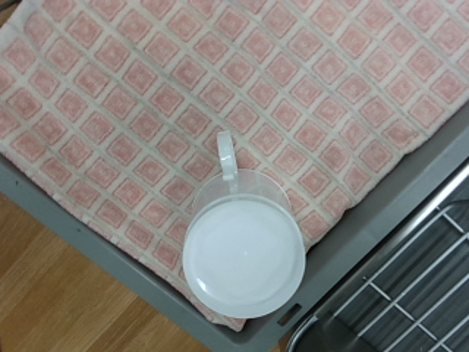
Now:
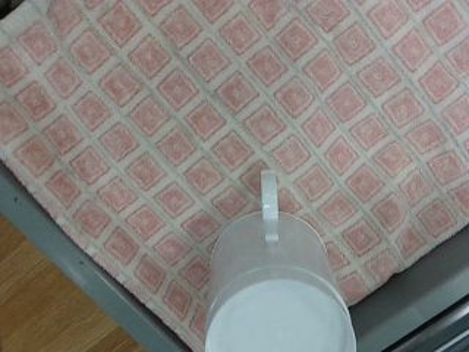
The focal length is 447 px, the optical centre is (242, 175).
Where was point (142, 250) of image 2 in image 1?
[130, 217]
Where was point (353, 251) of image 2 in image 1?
[310, 194]
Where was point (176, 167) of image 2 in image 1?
[148, 143]
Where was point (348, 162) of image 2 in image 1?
[293, 119]
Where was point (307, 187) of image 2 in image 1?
[260, 143]
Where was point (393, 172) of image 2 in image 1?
[332, 123]
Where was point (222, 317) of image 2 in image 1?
[193, 244]
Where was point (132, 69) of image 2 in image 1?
[100, 65]
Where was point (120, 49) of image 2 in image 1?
[87, 50]
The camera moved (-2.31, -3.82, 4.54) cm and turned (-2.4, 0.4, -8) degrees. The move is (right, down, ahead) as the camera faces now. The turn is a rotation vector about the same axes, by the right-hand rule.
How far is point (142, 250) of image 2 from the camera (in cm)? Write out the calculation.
Match in image 1: (130, 217)
Lens distortion: small
Without the rotation = (130, 217) rotated by (2.4, -0.4, 8) degrees = (123, 182)
Shift in y = 182 - 250 = -68 px
Pixels from centre = 182 - 175 = 7 px
Depth = (focal length × move down - pixels from centre × move ahead) / shift = (447 × (-3.82) - 7 × 4.54) / (-68) = (-1707.54 - 31.78) / (-68) = -1739.32 / (-68) = 25.6 cm
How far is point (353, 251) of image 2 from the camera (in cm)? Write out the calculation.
Match in image 1: (310, 194)
Lens distortion: small
Without the rotation = (310, 194) rotated by (2.4, -0.4, 8) degrees = (305, 184)
Shift in y = 184 - 251 = -67 px
Pixels from centre = 184 - 175 = 9 px
Depth = (focal length × move down - pixels from centre × move ahead) / shift = (447 × (-3.82) - 9 × 4.54) / (-67) = (-1707.54 - 40.86) / (-67) = -1748.4 / (-67) = 26.1 cm
